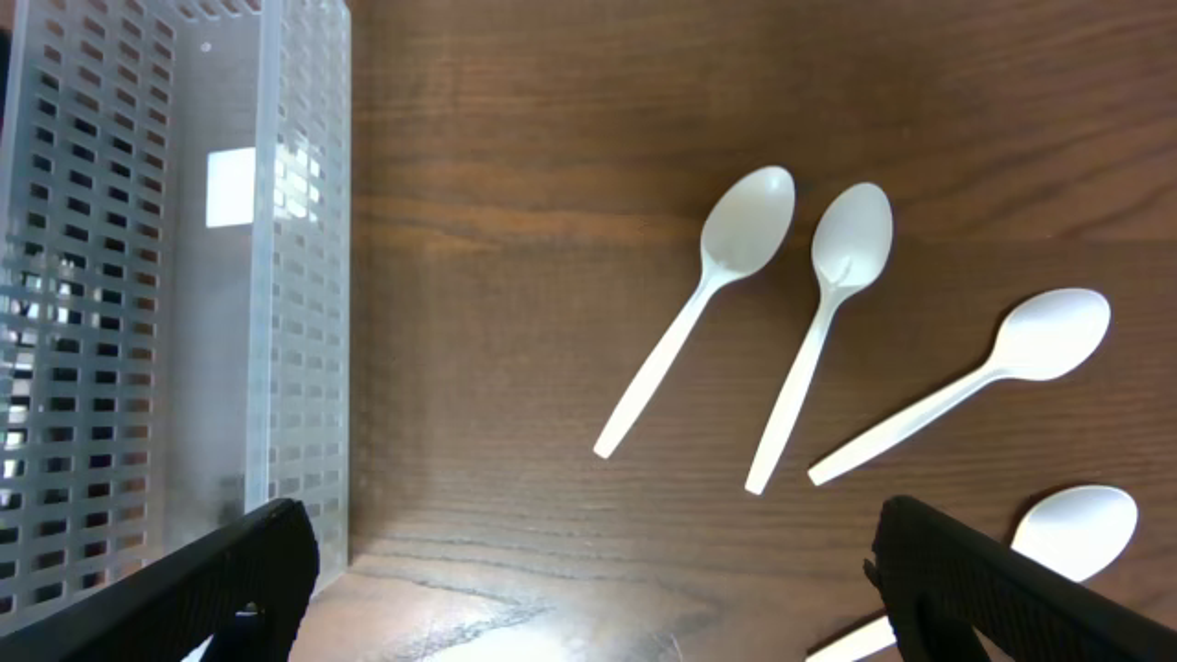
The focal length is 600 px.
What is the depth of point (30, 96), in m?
0.26
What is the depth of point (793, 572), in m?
0.28
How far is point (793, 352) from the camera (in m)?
0.30
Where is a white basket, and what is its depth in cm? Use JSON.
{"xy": [177, 144], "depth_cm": 33.8}
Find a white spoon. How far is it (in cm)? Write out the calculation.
Pixel: (749, 219)
Edge pixels: (596, 453), (784, 170)
Size in pixels = sqrt((784 - 596)^2 + (453 - 170)^2) = 340 px
True size ≈ 16.9 cm
Distance from the camera = focal length * true size / size in pixels = 600 * 16.9 / 340 = 29.8 cm
